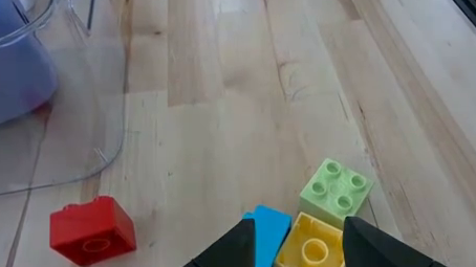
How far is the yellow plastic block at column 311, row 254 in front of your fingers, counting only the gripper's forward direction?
0.053 meters
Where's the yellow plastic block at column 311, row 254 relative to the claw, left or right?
Right
